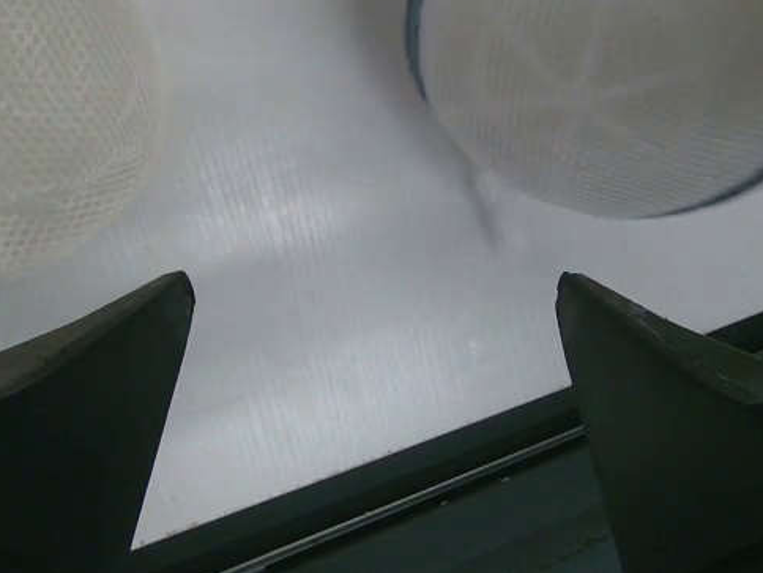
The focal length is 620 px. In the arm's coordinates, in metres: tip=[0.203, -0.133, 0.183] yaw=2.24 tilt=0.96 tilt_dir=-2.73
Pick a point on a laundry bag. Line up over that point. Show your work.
Laundry bag: at (16, 76)
Going straight down, the gripper lands at: (258, 254)
Gap right in the picture: about -0.098 m
Gap up in the picture: about 0.068 m
Picture right, in the arm's axes = (cos(yaw), sin(yaw)) = (cos(2.24), sin(2.24)) = (-0.620, 0.784)
Picture up, in the arm's axes = (-sin(yaw), cos(yaw)) = (-0.784, -0.620)
Move = gap right * picture right + gap up * picture up = -0.098 * (-0.620, 0.784) + 0.068 * (-0.784, -0.620) = (0.007, -0.119) m
New position = tip + move = (0.203, -0.133) + (0.007, -0.119) = (0.210, -0.252) m
Distance to move = sqrt(0.007^2 + (-0.119)^2) = 0.119 m
Lined up to begin with (within 0.02 m)? 0.119 >= 0.02, so no
